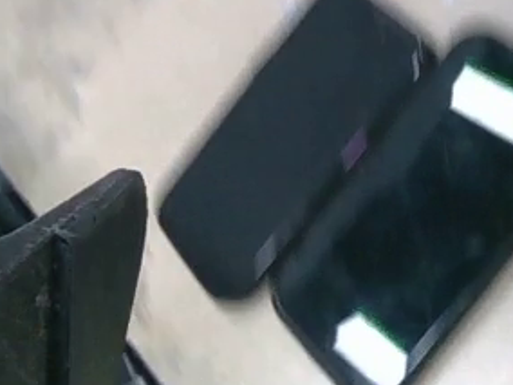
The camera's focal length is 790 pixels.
Prompt: Starting at the dull black phone seen at (291, 141) in the picture, which direction, left or right, leads horizontally to the glossy phone seen at (438, 210)?
Response: right

Prompt: Is the glossy phone seen at (438, 210) closest to the left or right edge of the photo?
Response: right

